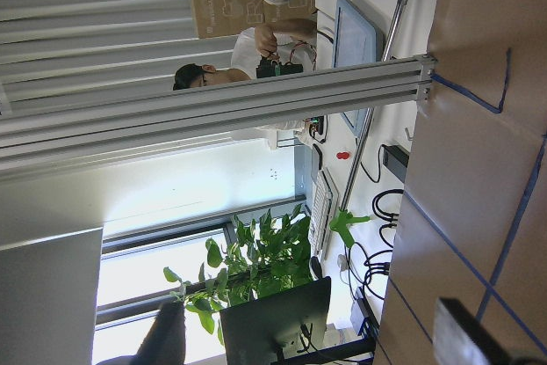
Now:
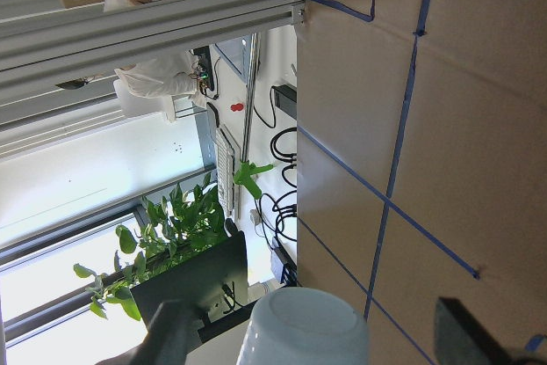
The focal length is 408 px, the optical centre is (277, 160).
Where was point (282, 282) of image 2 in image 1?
[359, 335]
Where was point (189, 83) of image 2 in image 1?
[298, 121]
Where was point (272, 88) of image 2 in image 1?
[382, 146]
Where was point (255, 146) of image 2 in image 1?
[355, 196]
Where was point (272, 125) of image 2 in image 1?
[376, 180]
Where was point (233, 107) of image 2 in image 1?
[339, 155]
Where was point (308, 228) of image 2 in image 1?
[398, 290]
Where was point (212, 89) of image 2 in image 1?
[320, 133]
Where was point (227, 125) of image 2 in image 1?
[330, 169]
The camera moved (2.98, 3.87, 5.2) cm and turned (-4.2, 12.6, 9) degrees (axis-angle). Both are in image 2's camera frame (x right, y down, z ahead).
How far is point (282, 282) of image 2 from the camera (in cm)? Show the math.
In image 1: (359, 335)
Lens distortion: small
Corrected for the turn = (359, 335) rotated by (4.2, -12.6, -9) degrees = (290, 289)
Parallax in x = 290 - 282 = 8 px, too small to triangulate
Depth by eye ~ 132.4 cm
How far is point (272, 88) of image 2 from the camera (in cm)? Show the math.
In image 1: (382, 146)
Lens distortion: small
Corrected for the turn = (382, 146) rotated by (4.2, -12.6, -9) degrees = (285, 108)
Parallax in y = 108 - 88 = 20 px
Pixels from centre = 108 - 160 = -52 px
Depth = (focal length * move down - pixels from centre * move ahead) / parallax = (408 * 3.87 - (-52) * 5.2) / 20 = (1578.96 - (-270.4)) / 20 = 1849.36 / 20 = 92.5 cm
